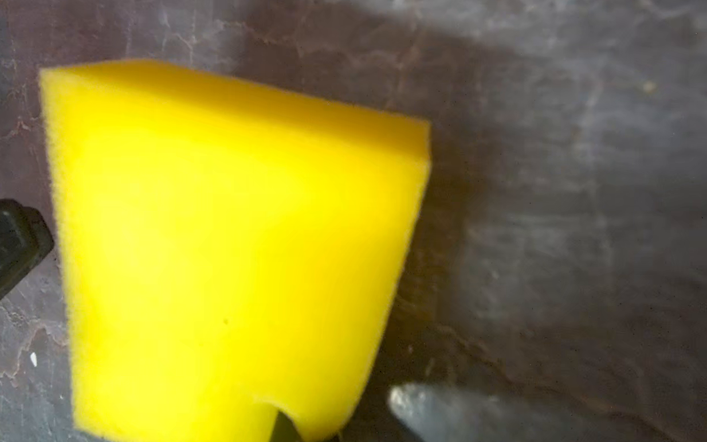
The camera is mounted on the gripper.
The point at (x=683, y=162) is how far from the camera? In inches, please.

3.0

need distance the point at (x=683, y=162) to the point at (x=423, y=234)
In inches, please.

1.8

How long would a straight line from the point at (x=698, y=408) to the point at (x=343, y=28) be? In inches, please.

3.9

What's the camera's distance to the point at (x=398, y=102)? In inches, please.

3.7

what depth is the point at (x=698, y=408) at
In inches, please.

3.1

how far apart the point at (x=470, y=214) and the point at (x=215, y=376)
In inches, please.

2.6

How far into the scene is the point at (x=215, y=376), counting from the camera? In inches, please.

3.3

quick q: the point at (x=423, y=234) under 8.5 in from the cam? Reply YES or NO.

YES

